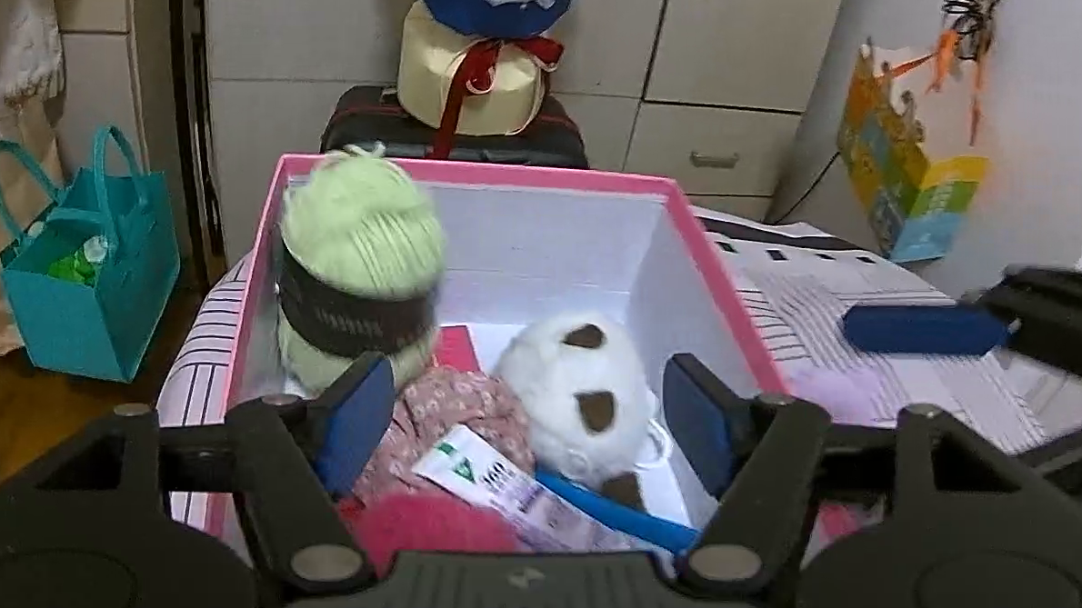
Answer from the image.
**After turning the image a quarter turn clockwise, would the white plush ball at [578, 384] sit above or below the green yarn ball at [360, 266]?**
below

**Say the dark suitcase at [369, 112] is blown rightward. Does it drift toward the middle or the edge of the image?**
the middle

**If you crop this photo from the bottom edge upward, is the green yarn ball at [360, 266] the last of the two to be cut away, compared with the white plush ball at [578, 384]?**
yes

